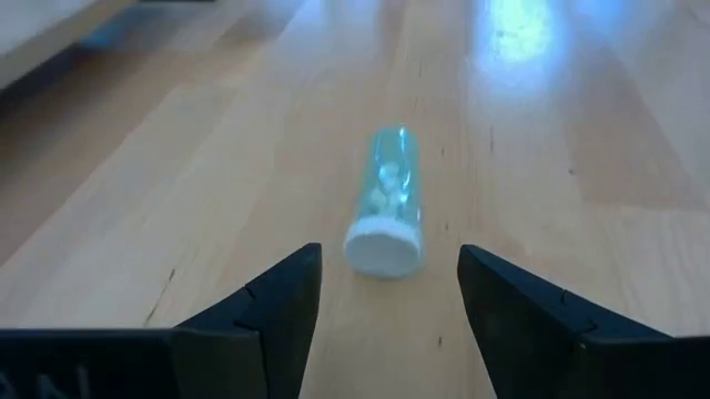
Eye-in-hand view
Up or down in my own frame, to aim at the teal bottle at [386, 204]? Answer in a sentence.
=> The answer is up.
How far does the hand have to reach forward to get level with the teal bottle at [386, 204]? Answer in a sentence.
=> I'd say 1.0 inches.
